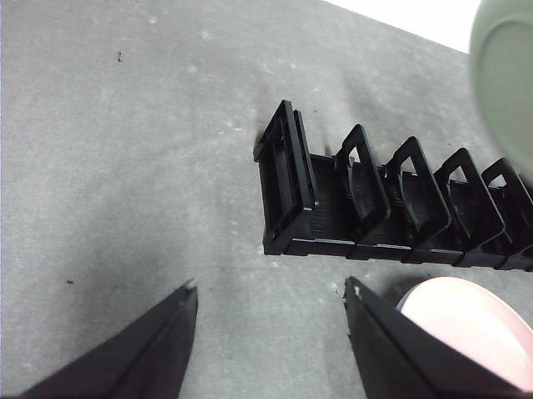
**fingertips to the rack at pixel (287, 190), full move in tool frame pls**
1.2 cm to the right, then 3.8 cm down, then 21.1 cm forward.

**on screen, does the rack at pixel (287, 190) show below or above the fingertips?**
Above.

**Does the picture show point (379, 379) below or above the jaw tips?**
Below.

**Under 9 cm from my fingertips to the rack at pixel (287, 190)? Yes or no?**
No.

